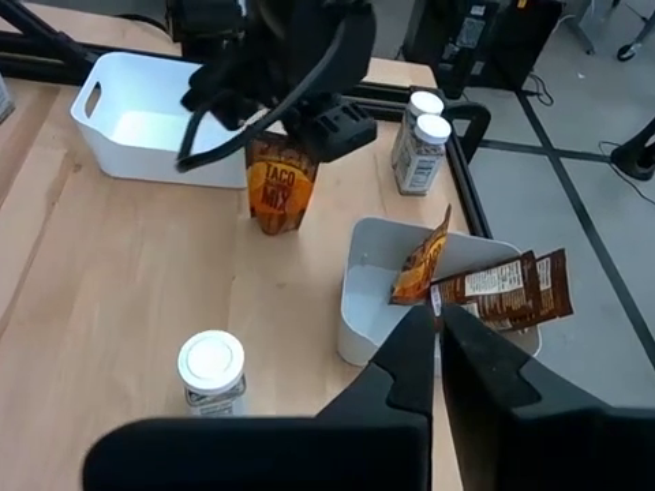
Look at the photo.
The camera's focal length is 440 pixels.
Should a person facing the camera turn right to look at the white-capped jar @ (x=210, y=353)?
yes

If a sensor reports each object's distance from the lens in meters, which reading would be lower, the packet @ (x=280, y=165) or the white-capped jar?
the white-capped jar

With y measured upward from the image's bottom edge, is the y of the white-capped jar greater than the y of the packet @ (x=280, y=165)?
no

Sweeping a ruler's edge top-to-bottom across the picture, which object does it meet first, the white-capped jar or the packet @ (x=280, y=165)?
the packet

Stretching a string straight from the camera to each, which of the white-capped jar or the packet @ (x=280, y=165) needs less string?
the white-capped jar

